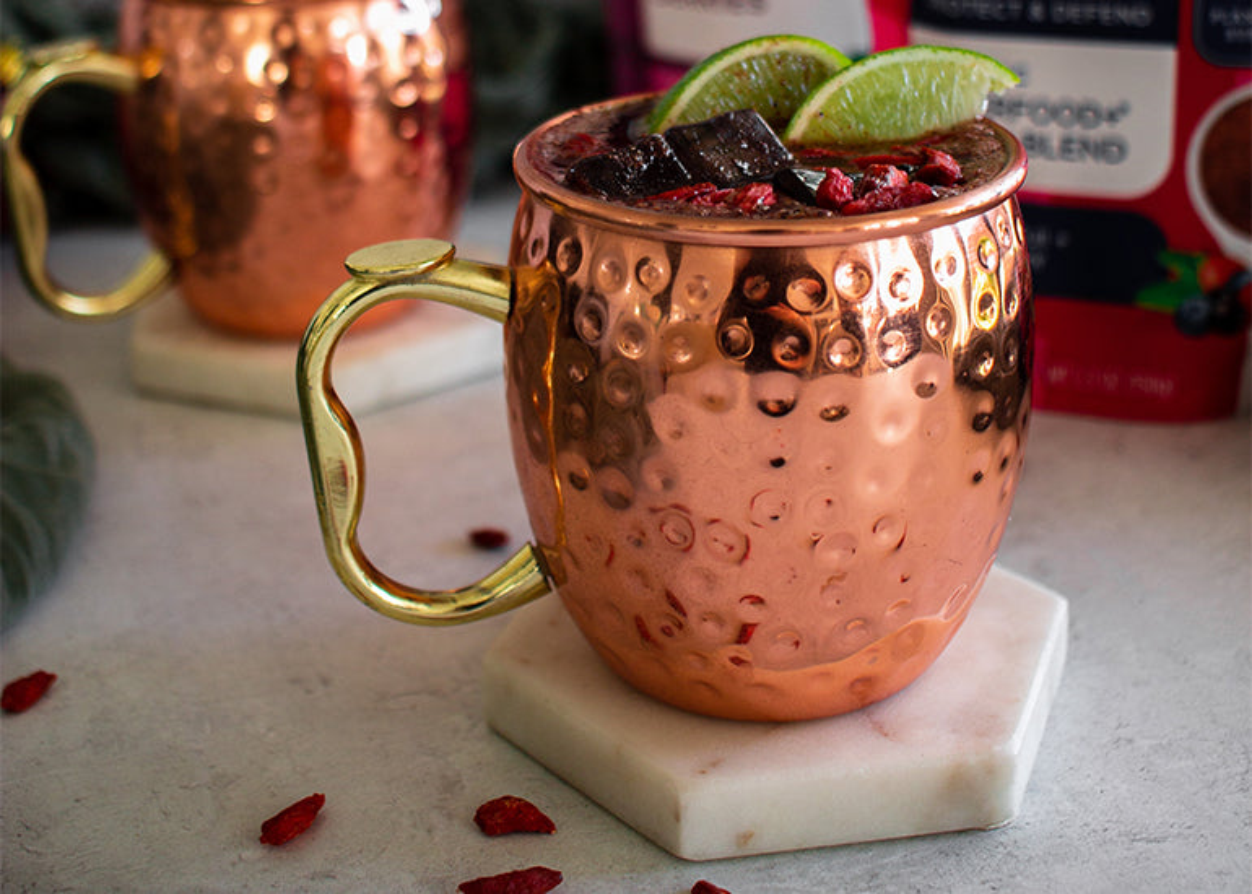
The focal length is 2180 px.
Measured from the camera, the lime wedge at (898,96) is 39.9 cm away.
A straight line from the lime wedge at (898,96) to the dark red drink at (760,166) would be 3.7 cm long.
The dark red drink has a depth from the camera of 37.8 cm.
